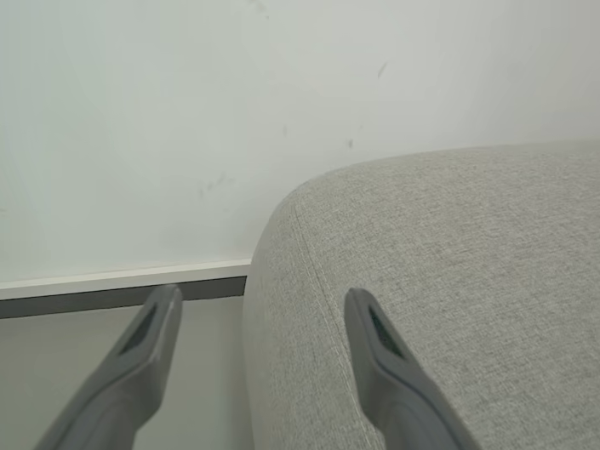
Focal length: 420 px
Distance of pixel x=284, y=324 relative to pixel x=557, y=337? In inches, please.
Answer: Looks like 5.2 inches.
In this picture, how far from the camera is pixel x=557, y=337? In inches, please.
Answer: I'd say 6.6 inches.
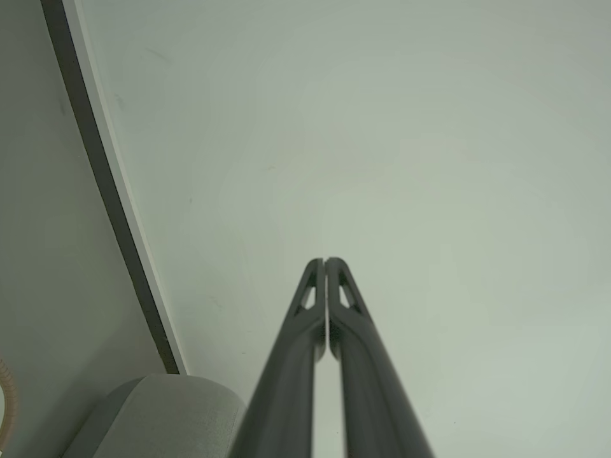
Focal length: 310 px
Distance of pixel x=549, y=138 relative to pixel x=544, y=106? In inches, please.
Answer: Looks like 2.4 inches.
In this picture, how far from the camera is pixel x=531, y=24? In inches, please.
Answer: I'd say 19.3 inches.
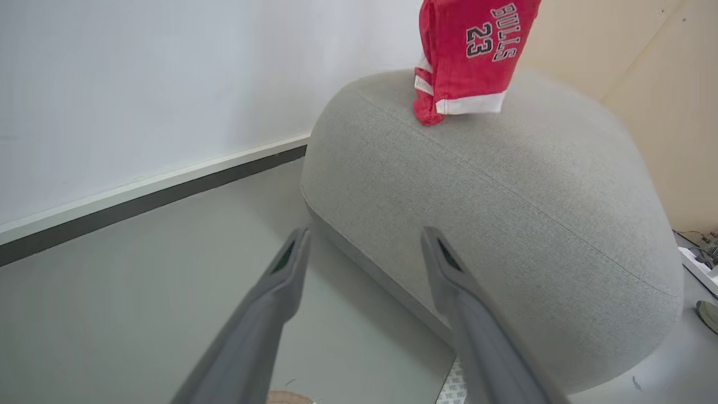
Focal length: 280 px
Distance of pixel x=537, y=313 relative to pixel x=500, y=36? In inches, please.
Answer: Looks like 13.0 inches.
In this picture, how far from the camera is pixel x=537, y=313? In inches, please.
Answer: I'd say 12.5 inches.
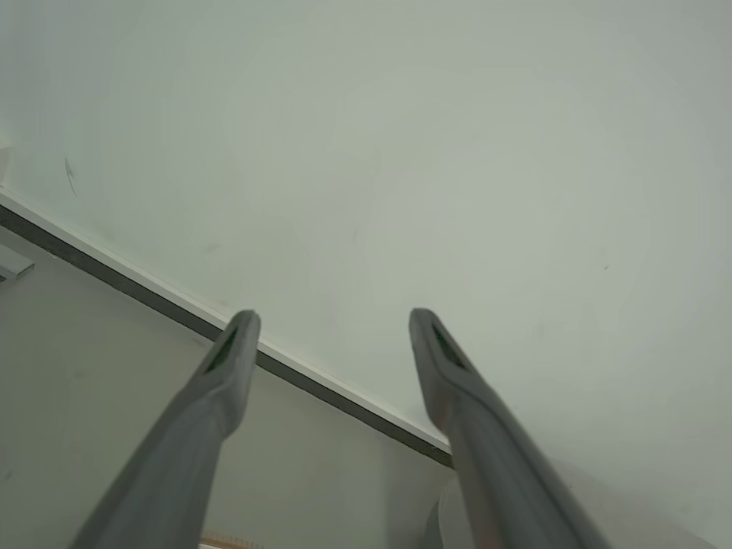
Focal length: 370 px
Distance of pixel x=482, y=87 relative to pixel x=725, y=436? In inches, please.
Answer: Looks like 41.1 inches.
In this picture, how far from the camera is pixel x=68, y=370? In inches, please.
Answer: I'd say 20.4 inches.
